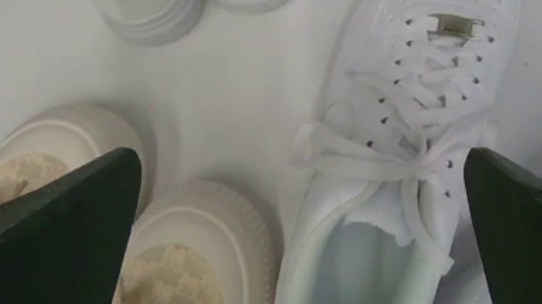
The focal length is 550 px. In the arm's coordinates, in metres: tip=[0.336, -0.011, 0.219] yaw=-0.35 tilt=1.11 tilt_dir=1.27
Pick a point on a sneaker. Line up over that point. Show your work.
Sneaker: pixel (422, 53)
Spot straight below the gripper: (326, 180)
Offset right in the image ~ 0.048 m
Offset up in the image ~ 0.064 m
Image right, in the arm's axes = (cos(yaw), sin(yaw)) = (cos(-0.35), sin(-0.35)) = (0.939, -0.343)
Image up, in the arm's axes = (-sin(yaw), cos(yaw)) = (0.343, 0.939)
Move = offset right * image right + offset up * image up = 0.048 * (0.939, -0.343) + 0.064 * (0.343, 0.939) = (0.067, 0.044) m
New position = tip + move = (0.336, -0.011) + (0.067, 0.044) = (0.403, 0.033) m
Length of the move = sqrt(0.067**2 + 0.044**2) = 0.080 m
Lined up already (within 0.02 m)? 0.080 >= 0.02, so no
